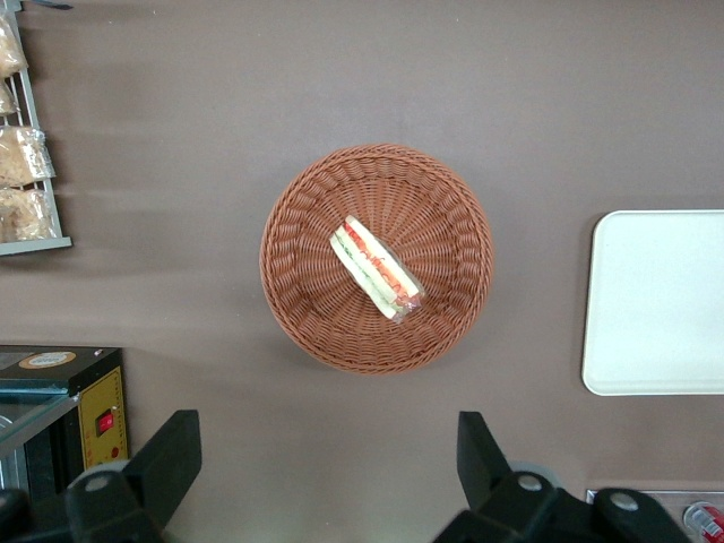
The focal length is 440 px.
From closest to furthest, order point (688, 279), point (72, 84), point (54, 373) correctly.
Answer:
point (54, 373), point (72, 84), point (688, 279)

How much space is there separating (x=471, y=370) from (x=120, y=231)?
532mm

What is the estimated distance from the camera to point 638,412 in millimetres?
646

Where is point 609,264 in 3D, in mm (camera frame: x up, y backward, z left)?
(18, -606, -339)

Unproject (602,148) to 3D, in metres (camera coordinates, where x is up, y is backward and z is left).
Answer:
(0.172, -0.582, -0.317)

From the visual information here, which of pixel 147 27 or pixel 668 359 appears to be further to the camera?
pixel 668 359

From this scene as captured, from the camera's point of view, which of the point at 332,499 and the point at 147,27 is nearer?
the point at 147,27

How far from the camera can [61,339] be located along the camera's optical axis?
2.067ft

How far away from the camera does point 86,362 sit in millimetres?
566

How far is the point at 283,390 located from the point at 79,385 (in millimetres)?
256

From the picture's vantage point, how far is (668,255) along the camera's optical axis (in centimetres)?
60.3

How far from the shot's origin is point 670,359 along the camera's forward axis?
0.630m

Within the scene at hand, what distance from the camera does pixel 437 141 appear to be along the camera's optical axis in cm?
58.1

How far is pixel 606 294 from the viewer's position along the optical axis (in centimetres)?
61.4

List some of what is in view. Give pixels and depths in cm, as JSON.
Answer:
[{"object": "tray", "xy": [662, 304], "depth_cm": 61.6}]

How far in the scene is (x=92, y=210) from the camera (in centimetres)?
59.9

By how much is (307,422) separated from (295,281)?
21.8 centimetres

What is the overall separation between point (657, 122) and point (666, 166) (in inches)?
2.35
